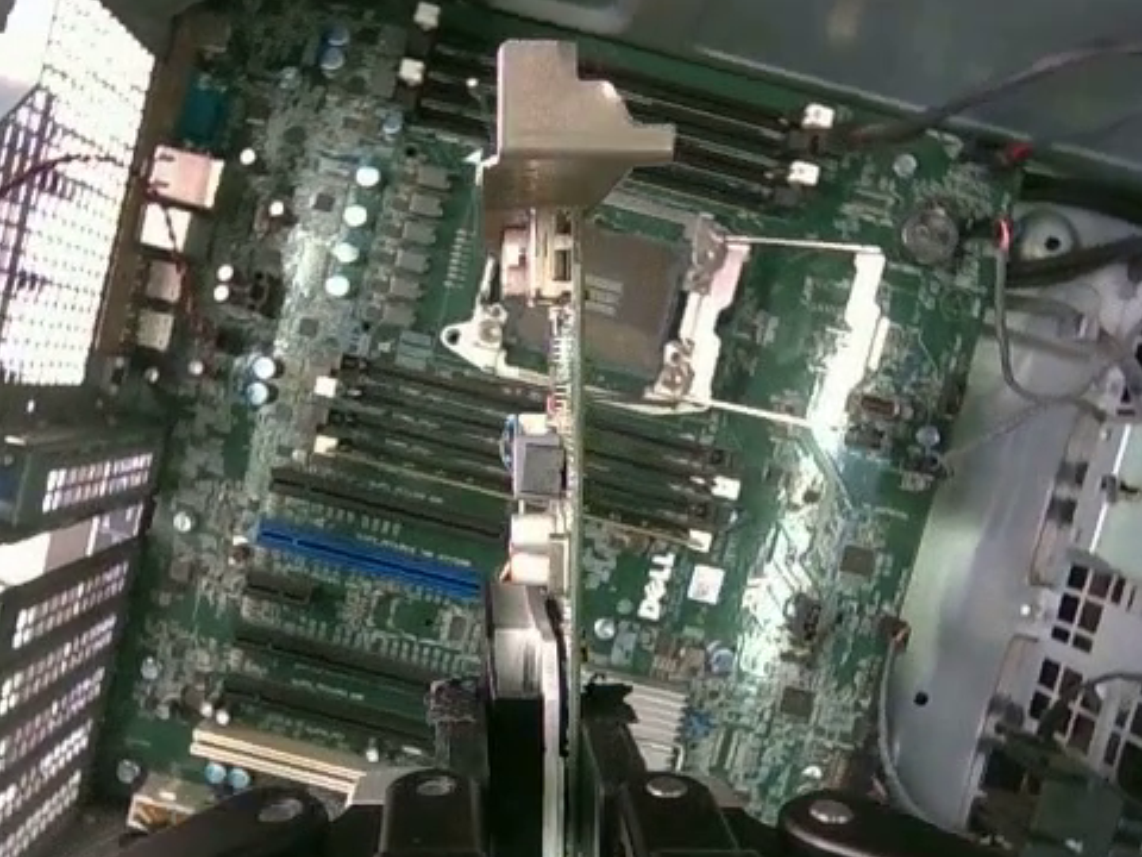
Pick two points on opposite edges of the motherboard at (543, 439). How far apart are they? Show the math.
Real size ≈ 30.0 cm
Opposite edges: (132, 363), (927, 511)
Size in pixels = √((927 − 132)² + (511 − 363)²) = 809 px
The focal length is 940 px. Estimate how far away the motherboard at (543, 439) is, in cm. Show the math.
Depth = focal length × real size / size in pixels = 940 × 30.0 / 809 = 34.9 cm
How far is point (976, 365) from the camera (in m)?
0.35
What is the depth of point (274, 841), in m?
0.09
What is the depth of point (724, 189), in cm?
34.0
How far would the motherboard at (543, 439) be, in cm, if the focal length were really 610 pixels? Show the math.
Depth = focal length × real size / size in pixels = 610 × 30.0 / 809 = 22.6 cm
